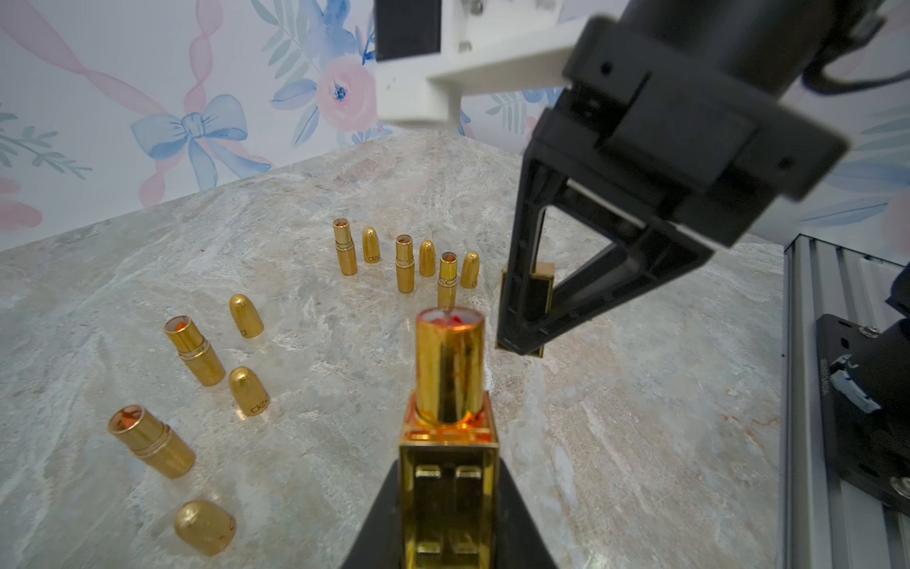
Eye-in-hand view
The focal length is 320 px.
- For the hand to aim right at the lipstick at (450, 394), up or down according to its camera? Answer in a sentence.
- For pointing at the lipstick at (450, 394), the required shift in the wrist image is up.
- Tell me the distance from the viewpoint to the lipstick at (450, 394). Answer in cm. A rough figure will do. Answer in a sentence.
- Measured from the camera, the lipstick at (450, 394) is 7 centimetres away.
